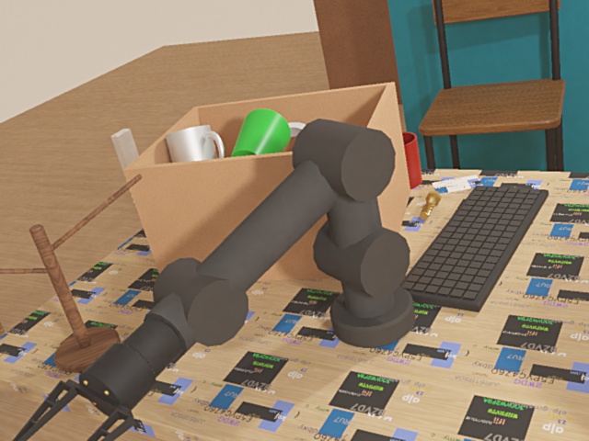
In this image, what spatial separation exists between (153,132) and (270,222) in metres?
3.759

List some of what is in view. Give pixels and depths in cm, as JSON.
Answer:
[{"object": "cup", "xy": [262, 134], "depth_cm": 112.9}, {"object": "card", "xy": [456, 184], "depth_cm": 131.3}]

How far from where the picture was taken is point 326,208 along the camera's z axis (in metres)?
0.854

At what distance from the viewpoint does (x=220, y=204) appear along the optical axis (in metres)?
1.094

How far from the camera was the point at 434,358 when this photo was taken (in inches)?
34.76

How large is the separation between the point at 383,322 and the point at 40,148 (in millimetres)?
4236

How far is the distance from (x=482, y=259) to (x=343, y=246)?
0.867 feet

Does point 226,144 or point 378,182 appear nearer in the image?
point 378,182

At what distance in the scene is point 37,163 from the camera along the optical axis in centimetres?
437.5

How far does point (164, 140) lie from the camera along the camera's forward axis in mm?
1219

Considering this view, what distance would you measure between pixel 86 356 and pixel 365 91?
2.152 ft

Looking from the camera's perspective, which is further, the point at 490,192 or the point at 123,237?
the point at 123,237

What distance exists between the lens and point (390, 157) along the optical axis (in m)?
0.845

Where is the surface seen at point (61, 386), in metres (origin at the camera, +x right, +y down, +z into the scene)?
(-0.272, 0.193, 0.800)

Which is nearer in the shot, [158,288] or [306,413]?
[306,413]

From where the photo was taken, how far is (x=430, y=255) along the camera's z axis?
1077mm

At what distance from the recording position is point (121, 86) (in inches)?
230.44

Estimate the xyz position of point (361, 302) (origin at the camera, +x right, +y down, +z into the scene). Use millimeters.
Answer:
(89, 110, 922)
